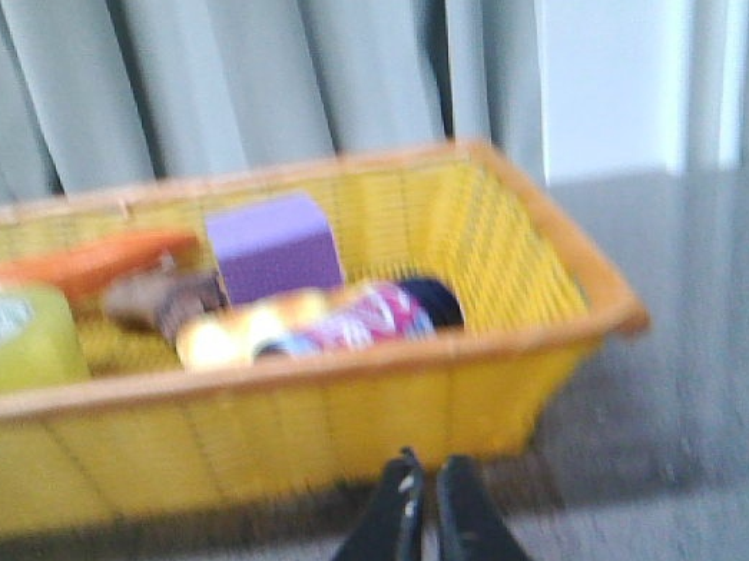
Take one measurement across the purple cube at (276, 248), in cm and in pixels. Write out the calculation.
True size ≈ 5.8 cm
Edge pixels: (219, 262), (333, 235)
Size in pixels = √((333 - 219)² + (262 - 235)²) = 117 px
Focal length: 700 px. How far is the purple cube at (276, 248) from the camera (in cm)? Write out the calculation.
Distance from the camera = focal length · true size / size in pixels = 700 · 5.8 / 117 = 34.7 cm
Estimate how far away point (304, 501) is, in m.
0.267
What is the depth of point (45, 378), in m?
0.299
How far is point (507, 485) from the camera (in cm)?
26.3
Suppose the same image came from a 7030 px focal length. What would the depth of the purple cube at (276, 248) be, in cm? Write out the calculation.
Distance from the camera = focal length · true size / size in pixels = 7030 · 5.8 / 117 = 348.5 cm
